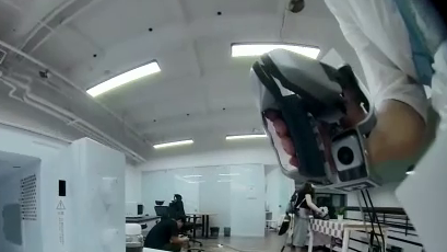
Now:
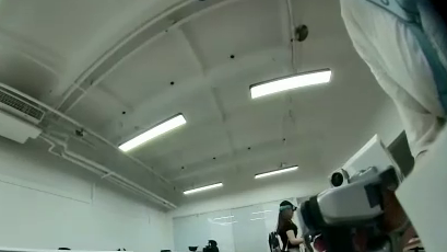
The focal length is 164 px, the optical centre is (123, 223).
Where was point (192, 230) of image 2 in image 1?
[160, 185]
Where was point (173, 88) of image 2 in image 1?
[151, 34]
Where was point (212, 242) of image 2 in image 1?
[177, 196]
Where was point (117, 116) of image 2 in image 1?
[87, 59]
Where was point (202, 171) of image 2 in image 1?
[174, 126]
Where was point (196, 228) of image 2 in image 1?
[163, 183]
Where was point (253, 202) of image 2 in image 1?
[221, 163]
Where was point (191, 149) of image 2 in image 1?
[165, 102]
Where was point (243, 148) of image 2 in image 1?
[218, 107]
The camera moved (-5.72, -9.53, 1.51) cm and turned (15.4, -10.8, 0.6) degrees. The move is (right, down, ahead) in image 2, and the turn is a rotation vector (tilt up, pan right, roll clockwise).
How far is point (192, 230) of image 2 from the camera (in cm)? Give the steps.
In image 1: (160, 185)
Lens distortion: small
With the camera's turn undone = (160, 185) rotated by (-15.4, 10.8, -0.6) degrees = (193, 228)
Shift in y = 228 - 230 = -2 px, too small to triangulate
Estimated depth ≈ 534.2 cm
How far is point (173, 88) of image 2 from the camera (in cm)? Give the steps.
In image 1: (151, 34)
Lens distortion: too large to triangulate
Estimated depth ≈ 217.6 cm
